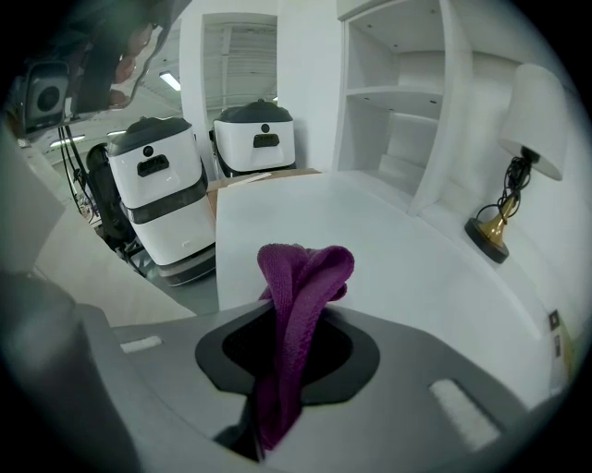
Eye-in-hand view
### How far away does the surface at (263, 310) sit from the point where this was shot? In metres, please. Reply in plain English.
From the lens, the surface at (263, 310) is about 0.081 m away.

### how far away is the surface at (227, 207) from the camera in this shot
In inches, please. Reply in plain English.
Seen from the camera, the surface at (227, 207) lies at a depth of 10.2 in.

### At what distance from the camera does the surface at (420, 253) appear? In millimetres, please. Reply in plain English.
From the viewpoint of this photo, the surface at (420, 253) is 170 mm away.

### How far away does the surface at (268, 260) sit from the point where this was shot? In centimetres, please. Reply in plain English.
The surface at (268, 260) is at a depth of 9.8 cm.

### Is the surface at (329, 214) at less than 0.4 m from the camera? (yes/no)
yes

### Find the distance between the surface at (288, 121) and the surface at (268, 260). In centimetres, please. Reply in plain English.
The surface at (288, 121) and the surface at (268, 260) are 99.2 cm apart.

